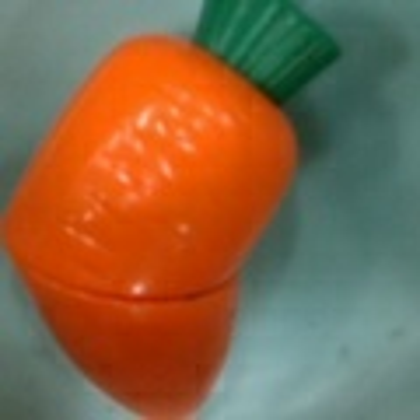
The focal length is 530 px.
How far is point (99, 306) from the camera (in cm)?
7.4
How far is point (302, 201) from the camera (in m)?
0.11
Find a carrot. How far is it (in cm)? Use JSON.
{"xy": [131, 229], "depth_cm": 7.1}
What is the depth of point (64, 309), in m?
0.07
